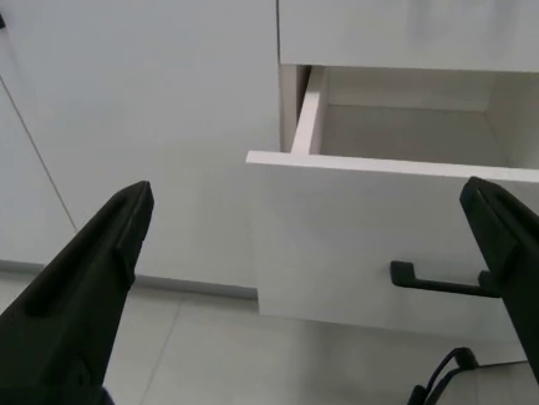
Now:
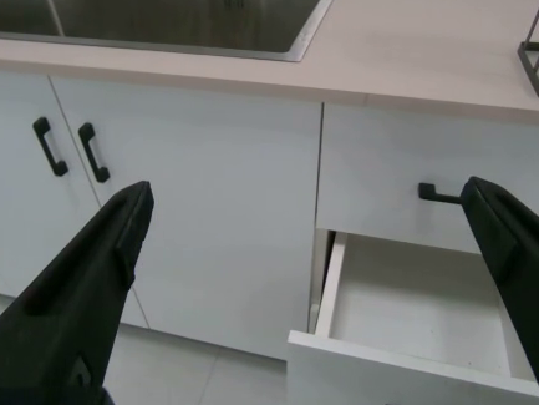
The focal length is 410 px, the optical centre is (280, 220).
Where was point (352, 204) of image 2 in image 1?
[324, 19]
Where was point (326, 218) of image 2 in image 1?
[294, 52]
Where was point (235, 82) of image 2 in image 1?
out of view
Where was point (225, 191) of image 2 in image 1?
[157, 24]
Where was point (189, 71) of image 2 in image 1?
out of view
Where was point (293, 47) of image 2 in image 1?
out of view
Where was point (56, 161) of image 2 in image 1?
out of view
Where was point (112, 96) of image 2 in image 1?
out of view
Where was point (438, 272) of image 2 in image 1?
[437, 154]
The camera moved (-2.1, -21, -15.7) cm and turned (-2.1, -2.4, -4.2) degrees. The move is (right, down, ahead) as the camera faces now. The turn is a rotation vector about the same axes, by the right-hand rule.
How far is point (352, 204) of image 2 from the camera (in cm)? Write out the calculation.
Same point in image 1: (324, 19)
Lens distortion: small
With the camera's turn undone = (324, 19) rotated by (2.1, 2.4, 4.2) degrees = (358, 3)
Shift in y = 3 − 204 = -201 px
Pixels from centre = 3 − 220 = -217 px
Depth = (focal length × move down − pixels from centre × move ahead) ÷ shift = (410 × (-21) − (-217) × (-15.7)) ÷ (-201) = (-8610 − 3406.9) ÷ (-201) = -12016.9 ÷ (-201) = 59.8 cm
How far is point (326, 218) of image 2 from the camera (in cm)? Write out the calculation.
Same point in image 1: (294, 52)
Lens distortion: small
With the camera's turn undone = (294, 52) rotated by (2.1, 2.4, 4.2) degrees = (325, 36)
Shift in y = 36 − 218 = -182 px
Pixels from centre = 36 − 220 = -184 px
Depth = (focal length × move down − pixels from centre × move ahead) ÷ shift = (410 × (-21) − (-184) × (-15.7)) ÷ (-182) = (-8610 − 2888.8) ÷ (-182) = -11498.8 ÷ (-182) = 63.2 cm
